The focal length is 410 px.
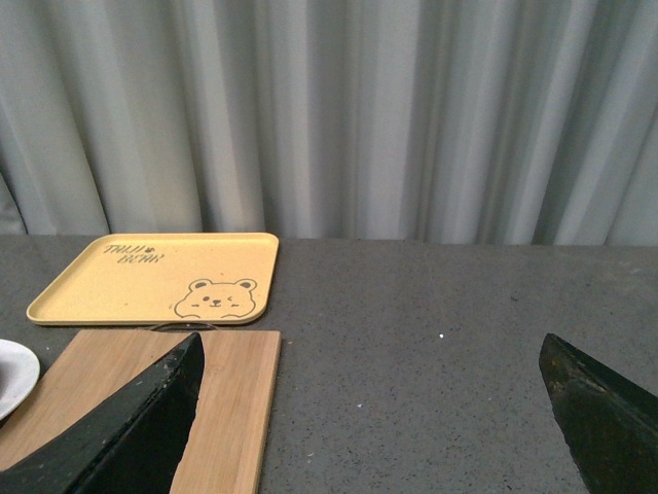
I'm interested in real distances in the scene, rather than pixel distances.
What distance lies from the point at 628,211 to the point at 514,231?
185 millimetres

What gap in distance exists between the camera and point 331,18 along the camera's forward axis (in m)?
0.57

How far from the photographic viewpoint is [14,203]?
71.1 cm

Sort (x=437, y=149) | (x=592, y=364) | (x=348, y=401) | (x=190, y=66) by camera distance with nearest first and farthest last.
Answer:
1. (x=592, y=364)
2. (x=348, y=401)
3. (x=190, y=66)
4. (x=437, y=149)

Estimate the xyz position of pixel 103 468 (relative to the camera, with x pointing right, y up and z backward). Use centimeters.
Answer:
(-3.5, -3.4, -6.3)

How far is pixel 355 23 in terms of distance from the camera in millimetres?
583

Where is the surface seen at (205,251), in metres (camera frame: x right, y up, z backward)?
(-0.207, 0.001, -0.680)

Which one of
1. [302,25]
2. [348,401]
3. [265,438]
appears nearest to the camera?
[265,438]

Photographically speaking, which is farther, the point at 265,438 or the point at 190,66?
the point at 190,66

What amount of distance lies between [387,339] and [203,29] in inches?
18.98

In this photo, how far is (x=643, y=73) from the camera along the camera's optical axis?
552mm

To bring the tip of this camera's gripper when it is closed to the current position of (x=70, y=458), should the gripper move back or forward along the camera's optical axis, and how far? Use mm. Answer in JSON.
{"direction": "back", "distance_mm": 39}

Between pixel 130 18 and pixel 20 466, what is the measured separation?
634 mm

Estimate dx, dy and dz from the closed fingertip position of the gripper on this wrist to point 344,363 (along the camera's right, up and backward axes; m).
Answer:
(0.009, -0.103, -0.360)

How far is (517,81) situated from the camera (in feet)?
2.00

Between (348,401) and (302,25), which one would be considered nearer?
(348,401)

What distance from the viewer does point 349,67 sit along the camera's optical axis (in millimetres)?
618

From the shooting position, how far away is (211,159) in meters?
0.66

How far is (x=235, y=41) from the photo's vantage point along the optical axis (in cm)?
58.0

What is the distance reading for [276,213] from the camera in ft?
2.44

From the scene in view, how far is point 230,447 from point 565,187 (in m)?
0.64

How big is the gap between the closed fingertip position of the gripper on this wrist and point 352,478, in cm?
30.1

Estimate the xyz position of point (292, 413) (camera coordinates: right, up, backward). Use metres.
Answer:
(-0.037, -0.159, -0.403)

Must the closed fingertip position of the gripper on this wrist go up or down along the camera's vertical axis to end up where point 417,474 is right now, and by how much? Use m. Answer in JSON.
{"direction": "down", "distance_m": 0.169}

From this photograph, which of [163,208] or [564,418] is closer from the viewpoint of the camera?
[564,418]

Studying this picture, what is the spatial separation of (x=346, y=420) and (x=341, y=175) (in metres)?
0.43

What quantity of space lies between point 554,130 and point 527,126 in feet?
0.13
